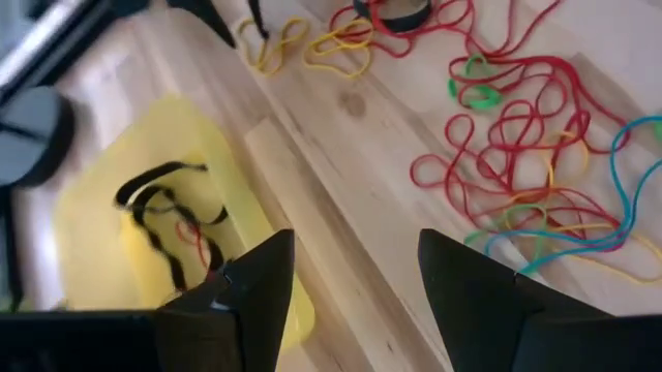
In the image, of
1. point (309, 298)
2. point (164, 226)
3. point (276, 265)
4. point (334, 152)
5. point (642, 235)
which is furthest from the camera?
point (164, 226)

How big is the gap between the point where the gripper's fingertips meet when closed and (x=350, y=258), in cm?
16.4

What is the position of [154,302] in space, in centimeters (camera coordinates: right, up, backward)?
(-18.1, -11.5, -33.7)

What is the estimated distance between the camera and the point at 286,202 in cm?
30.7

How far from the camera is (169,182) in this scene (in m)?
0.366

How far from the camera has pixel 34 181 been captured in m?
0.469

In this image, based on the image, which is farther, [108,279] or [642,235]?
[108,279]

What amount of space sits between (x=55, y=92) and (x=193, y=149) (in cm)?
28.8

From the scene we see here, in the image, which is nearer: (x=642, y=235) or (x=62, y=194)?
(x=642, y=235)

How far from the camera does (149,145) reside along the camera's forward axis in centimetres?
34.4

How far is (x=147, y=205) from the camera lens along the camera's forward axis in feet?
1.184

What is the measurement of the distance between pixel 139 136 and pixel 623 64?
0.406 m

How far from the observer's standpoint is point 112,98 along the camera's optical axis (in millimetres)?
460

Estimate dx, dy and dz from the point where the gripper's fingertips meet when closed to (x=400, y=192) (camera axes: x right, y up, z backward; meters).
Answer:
(0.043, 0.016, -0.157)

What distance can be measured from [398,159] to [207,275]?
20.3 cm

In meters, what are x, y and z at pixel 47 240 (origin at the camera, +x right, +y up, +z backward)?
(-0.377, -0.067, -0.436)

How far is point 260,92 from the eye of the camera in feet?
1.160

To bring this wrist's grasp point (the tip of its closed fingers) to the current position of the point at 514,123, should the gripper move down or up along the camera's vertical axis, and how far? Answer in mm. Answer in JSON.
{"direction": "up", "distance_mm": 67}

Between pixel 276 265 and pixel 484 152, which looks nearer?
pixel 276 265

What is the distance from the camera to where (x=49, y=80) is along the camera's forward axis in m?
0.527

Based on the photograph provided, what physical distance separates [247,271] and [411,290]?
0.194 meters

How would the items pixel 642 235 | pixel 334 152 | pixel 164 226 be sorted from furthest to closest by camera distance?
1. pixel 164 226
2. pixel 334 152
3. pixel 642 235

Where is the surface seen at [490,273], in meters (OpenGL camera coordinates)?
(0.035, -0.019, -0.074)

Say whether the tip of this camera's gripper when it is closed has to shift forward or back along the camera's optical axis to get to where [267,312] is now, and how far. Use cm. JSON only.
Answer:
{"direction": "back", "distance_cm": 3.6}

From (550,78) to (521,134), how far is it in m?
0.048

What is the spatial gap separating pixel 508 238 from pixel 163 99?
1.013 ft

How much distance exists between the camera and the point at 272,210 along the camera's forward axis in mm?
310
